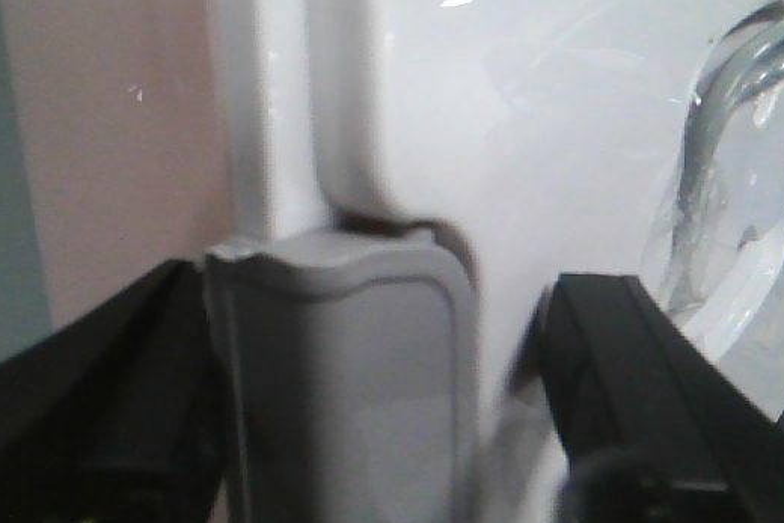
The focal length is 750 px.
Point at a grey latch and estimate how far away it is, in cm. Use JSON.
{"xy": [339, 357], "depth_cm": 8.4}
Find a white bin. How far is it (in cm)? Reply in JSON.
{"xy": [528, 56], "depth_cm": 10.7}
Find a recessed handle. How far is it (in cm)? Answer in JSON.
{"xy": [754, 131], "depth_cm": 19.7}
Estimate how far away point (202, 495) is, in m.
0.09
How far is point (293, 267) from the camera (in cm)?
8.0
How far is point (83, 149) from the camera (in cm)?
12.4
